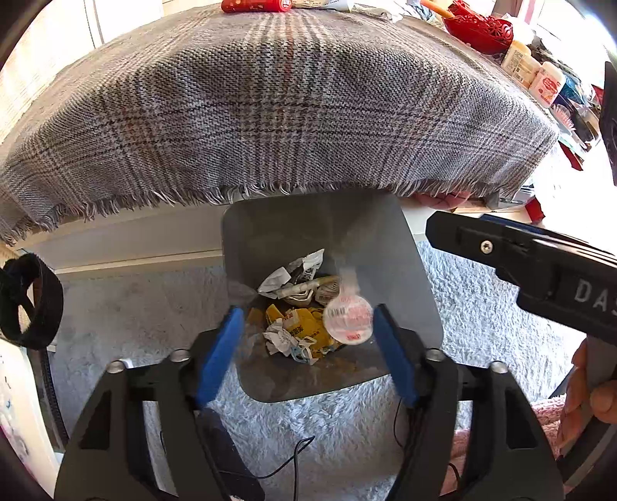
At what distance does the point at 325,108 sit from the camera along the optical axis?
0.15 m

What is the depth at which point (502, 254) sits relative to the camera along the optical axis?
0.07m

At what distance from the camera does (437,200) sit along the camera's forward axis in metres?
0.43

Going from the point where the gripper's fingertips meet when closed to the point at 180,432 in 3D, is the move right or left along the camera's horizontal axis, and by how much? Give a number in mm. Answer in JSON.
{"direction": "left", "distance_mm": 31}

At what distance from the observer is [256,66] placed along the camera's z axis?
11.5 cm

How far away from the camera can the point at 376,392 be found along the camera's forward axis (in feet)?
1.21

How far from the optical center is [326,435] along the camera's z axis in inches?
12.91

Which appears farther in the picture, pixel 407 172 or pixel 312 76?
pixel 407 172

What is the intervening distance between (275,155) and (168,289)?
1.189ft

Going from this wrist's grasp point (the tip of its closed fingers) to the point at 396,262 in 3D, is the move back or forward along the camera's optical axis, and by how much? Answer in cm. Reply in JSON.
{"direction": "forward", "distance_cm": 9.5}

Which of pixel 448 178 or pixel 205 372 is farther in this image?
pixel 448 178

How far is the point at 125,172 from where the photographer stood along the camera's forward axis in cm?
16.1

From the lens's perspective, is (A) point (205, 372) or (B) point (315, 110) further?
(B) point (315, 110)

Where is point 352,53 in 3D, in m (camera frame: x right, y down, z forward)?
(0.029, -0.130, 0.116)

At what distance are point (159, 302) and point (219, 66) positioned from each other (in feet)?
1.41

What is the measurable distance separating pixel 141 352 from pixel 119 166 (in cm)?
37.7

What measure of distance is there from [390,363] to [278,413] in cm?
36.8

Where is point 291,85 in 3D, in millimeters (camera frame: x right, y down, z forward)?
(-12, -109, 132)

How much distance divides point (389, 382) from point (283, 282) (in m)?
0.28

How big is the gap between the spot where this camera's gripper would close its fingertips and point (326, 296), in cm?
26.2

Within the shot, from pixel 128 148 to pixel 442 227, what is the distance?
229mm

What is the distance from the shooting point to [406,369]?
0.07 metres

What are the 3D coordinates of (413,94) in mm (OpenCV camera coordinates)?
(83, -122, 147)

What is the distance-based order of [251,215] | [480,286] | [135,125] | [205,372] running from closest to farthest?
[205,372], [135,125], [251,215], [480,286]

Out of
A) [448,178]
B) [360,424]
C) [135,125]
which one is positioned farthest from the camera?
[360,424]

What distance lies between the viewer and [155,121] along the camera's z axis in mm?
130

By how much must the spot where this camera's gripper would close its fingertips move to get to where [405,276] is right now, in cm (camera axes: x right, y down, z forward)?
(9.5, -0.8, 8.8)
